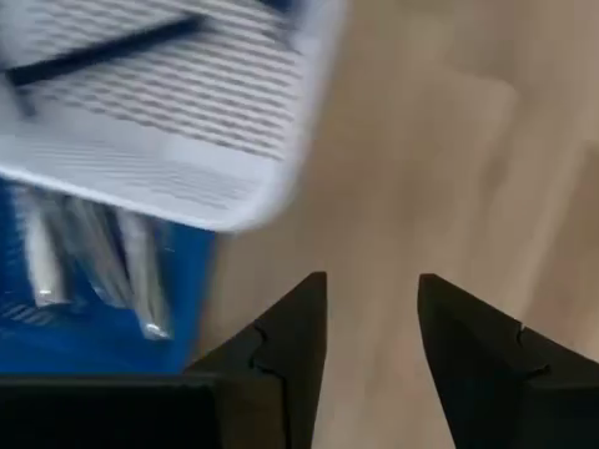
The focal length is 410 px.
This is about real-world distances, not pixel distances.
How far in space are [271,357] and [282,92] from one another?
176 mm

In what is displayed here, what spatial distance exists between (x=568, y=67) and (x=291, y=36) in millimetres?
142

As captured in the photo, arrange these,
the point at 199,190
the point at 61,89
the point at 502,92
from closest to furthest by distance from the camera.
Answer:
the point at 199,190 < the point at 502,92 < the point at 61,89

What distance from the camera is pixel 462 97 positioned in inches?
7.99

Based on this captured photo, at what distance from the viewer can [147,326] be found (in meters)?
0.235

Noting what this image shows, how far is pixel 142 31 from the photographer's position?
220mm

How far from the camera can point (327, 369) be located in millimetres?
237

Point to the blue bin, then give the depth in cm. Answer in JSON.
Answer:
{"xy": [10, 299], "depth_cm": 24.9}

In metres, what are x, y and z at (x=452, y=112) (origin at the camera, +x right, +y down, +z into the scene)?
(0.080, -0.058, 0.205)

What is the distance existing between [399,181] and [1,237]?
231mm

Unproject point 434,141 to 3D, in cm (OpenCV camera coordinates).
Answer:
(7.2, -4.4, 20.8)

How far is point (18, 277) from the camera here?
0.828 ft

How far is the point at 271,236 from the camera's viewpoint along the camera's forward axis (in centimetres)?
23.0

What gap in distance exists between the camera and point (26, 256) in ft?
0.816

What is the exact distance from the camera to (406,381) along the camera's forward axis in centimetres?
23.0

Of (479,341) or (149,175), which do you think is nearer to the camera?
(479,341)

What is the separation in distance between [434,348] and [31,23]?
260 millimetres

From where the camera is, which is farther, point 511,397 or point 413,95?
point 413,95
